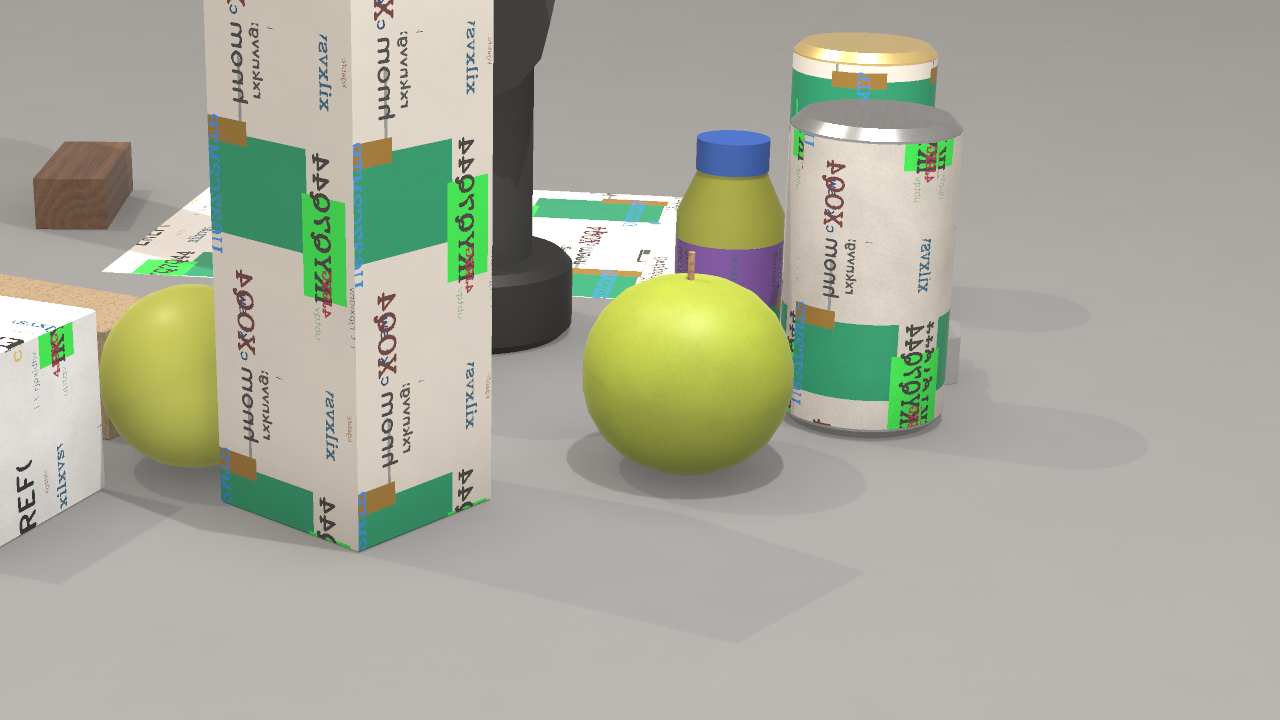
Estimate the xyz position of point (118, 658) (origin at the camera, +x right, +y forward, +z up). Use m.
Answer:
(-0.154, 0.634, -0.088)

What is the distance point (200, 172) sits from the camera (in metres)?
1.234

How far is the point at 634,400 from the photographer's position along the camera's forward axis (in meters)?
0.758

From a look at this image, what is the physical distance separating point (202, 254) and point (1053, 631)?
1.779 ft

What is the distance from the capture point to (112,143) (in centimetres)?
117.6

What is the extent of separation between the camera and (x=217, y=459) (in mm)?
769

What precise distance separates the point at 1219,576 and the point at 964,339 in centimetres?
26.5

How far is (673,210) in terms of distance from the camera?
117.6cm

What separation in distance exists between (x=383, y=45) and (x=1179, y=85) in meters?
1.035

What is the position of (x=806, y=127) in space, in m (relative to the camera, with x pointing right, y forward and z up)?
(0.063, 0.811, 0.088)

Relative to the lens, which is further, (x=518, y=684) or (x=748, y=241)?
(x=748, y=241)

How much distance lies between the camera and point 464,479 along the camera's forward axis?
0.748 m

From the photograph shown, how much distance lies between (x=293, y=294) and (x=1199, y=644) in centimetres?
30.9

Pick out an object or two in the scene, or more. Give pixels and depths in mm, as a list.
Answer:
- can [870, 264]: 809 mm
- ball [165, 377]: 747 mm

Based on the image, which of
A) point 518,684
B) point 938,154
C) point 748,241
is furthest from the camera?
point 748,241

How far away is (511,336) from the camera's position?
920 mm

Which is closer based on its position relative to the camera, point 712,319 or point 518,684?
point 518,684

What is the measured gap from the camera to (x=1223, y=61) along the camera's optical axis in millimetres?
1690
